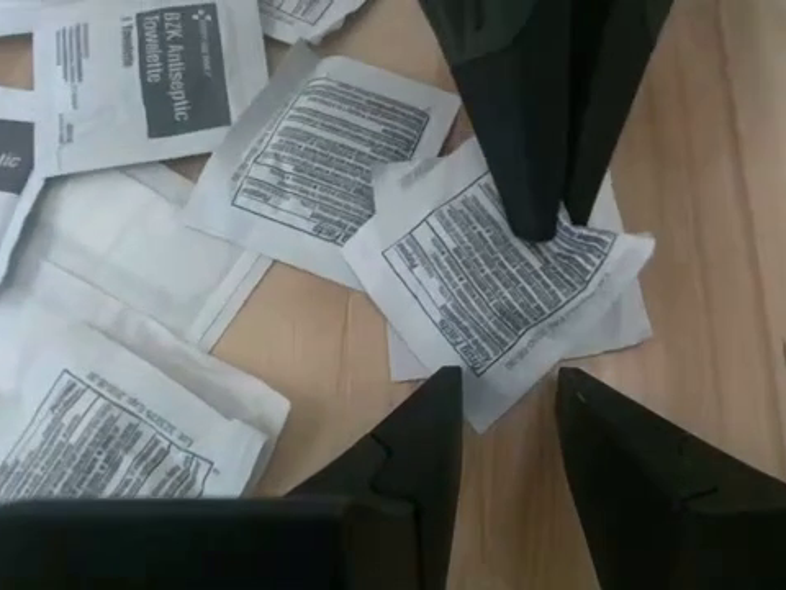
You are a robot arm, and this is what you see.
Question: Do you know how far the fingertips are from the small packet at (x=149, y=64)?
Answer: 11.9 centimetres

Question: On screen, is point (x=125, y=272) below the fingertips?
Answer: no

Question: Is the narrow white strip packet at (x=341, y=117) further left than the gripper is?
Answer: yes

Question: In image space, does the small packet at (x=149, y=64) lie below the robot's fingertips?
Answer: no

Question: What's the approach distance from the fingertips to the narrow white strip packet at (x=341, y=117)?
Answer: 3.8 centimetres

